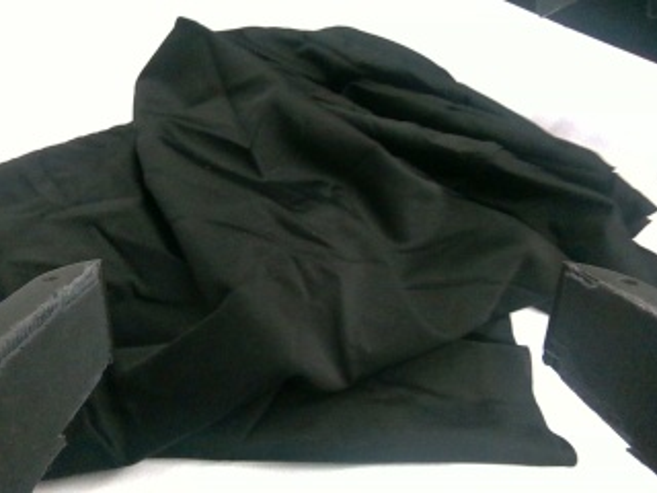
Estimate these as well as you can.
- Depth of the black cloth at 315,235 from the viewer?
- 5.7in
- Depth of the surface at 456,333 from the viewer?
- 6.3in
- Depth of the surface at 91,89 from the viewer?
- 8.7in
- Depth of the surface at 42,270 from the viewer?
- 4.9in
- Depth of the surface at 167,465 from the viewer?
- 4.8in
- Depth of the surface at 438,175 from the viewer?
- 7.6in
